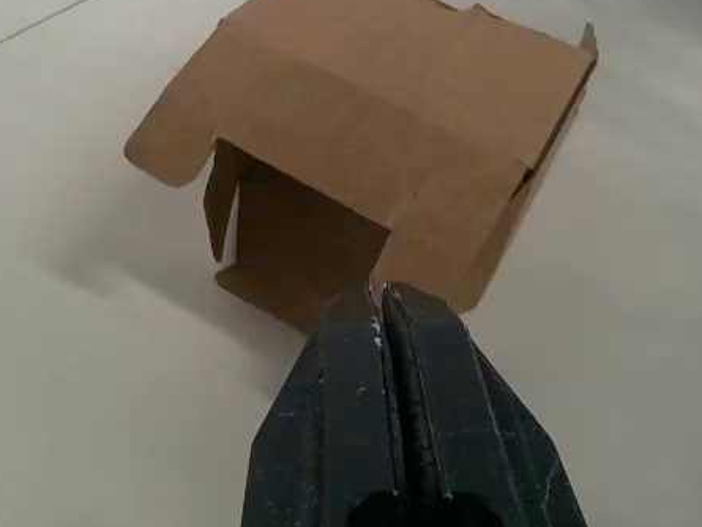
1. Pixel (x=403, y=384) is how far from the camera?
7.0 cm.
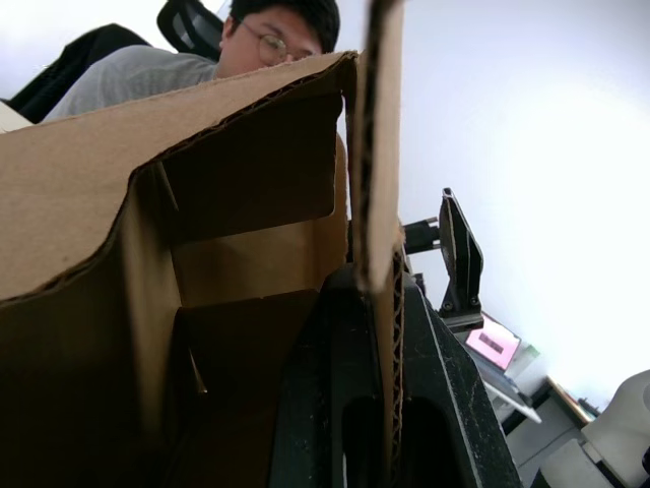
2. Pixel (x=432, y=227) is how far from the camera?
25.2 cm.
